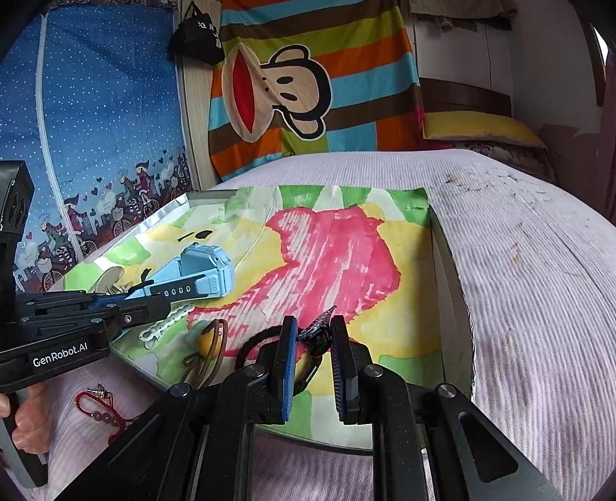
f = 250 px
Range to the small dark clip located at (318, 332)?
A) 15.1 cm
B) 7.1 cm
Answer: A
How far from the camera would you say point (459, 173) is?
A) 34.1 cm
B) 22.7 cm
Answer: A
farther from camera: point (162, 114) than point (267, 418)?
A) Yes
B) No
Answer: A
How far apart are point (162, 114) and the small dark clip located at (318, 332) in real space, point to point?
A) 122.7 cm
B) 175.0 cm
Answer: A
